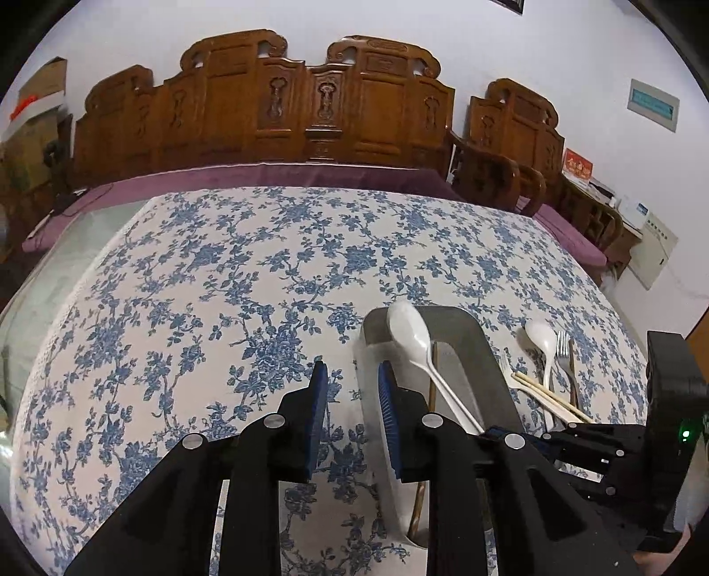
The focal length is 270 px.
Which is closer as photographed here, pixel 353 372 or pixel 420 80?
pixel 353 372

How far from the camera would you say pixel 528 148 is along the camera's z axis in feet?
3.646

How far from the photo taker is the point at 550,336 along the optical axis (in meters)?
0.285

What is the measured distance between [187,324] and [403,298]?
26.9cm

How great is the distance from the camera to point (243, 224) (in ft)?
1.430

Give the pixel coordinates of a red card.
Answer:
[577, 164]

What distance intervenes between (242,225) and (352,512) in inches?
17.45

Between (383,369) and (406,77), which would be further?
(406,77)

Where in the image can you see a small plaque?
(653, 103)

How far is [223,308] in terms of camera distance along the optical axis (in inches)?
11.66

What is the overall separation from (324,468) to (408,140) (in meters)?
1.282

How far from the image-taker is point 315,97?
93.8 cm

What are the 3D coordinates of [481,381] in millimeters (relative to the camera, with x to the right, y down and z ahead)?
(127, 80, 242)

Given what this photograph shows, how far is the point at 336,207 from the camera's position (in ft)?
1.682

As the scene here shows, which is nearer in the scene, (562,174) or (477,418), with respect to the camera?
(477,418)

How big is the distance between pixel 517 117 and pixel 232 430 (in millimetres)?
1685

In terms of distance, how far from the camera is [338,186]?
34.73 inches

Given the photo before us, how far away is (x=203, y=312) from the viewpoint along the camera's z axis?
28.7 cm

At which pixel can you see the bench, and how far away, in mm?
(310, 176), 926 mm

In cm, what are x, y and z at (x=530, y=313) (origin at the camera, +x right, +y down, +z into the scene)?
(27.6, 1.8, 36.3)
